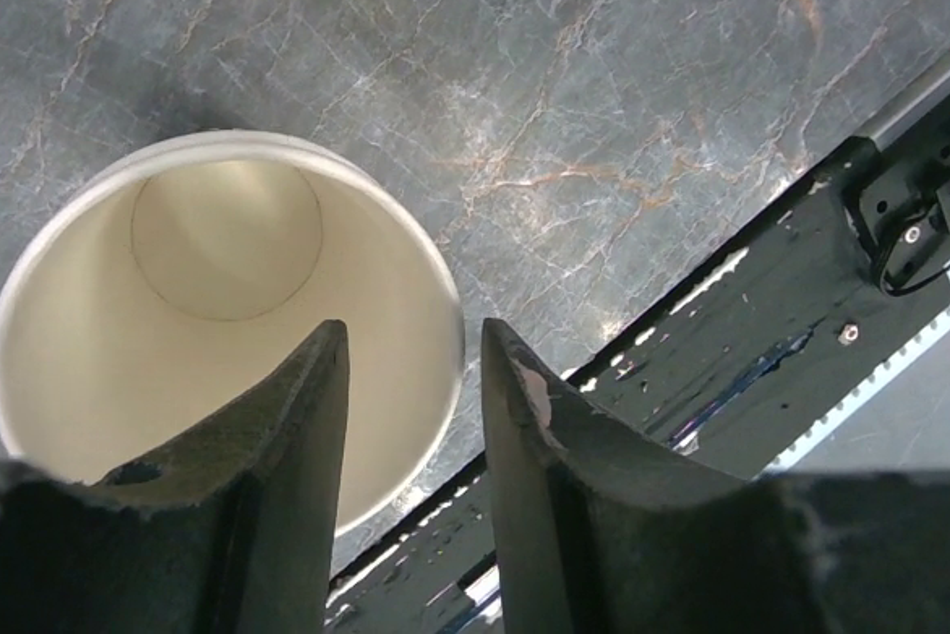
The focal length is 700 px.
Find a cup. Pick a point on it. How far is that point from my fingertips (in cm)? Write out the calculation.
Where the fingertips would meet: pixel (411, 334), depth ≈ 14.9 cm
Cup: pixel (231, 240), depth ≈ 21.8 cm
Forward = object depth − fingertip depth = 21.8 − 14.9 = 6.9 cm
Right of the fingertips ≈ -5.7 cm
Down from the fingertips ≈ -2.0 cm
Straight-line distance = √(forward² + right² + down²) = √(6.9² + (-5.7)² + (-2.0)²) = 9.2 cm
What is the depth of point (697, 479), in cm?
6.9
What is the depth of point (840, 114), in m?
0.31
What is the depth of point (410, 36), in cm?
25.1
